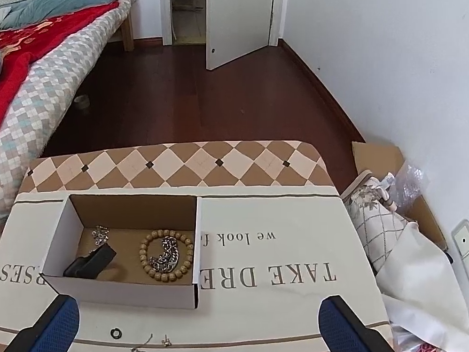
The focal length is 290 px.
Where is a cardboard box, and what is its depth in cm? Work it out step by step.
Pixel: (130, 216)
Edges: (118, 304), (122, 194)
Apparent span = √((122 - 118)² + (304 - 194)²) = 110 px
Real span ≈ 13.9 cm
Distance from the camera = focal length × real span / apparent span = 290 × 13.9 / 110 = 36.6 cm
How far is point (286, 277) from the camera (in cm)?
36.4
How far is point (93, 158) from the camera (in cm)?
51.2
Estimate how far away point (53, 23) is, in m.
1.214
